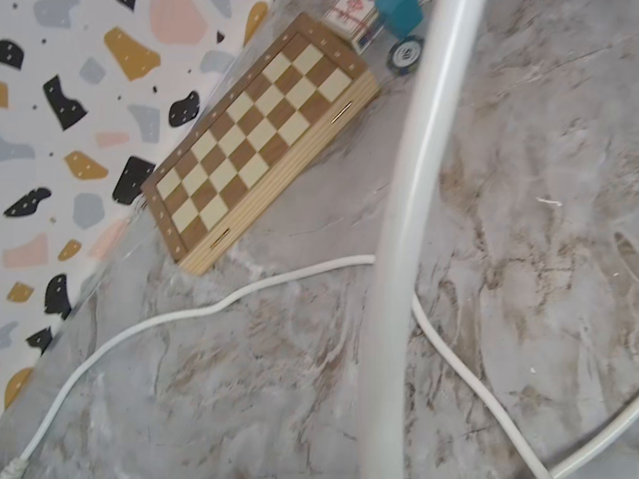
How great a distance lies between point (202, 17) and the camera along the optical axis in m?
0.518

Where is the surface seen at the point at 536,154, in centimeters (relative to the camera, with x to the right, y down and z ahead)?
(16.2, -5.9, 29.5)

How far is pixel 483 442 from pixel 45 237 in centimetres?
47.3

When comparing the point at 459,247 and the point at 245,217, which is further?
the point at 245,217

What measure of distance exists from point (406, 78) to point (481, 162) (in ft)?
0.387

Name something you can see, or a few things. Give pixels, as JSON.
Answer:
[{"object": "cord", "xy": [420, 141]}]

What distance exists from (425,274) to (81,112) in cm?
38.5

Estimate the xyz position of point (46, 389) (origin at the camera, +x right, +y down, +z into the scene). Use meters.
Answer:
(-0.273, 0.147, 0.475)

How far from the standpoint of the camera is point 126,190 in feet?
1.756

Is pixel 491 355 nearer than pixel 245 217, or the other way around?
pixel 491 355

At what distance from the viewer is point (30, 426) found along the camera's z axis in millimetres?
469

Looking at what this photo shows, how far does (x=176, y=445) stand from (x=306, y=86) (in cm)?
31.3

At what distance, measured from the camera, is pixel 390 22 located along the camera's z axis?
0.402 metres

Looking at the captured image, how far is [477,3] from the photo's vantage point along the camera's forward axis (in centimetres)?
6.0

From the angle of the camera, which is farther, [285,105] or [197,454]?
[285,105]

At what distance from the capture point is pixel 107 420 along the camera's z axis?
0.415m

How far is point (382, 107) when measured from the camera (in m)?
0.390

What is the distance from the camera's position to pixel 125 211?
0.541 meters
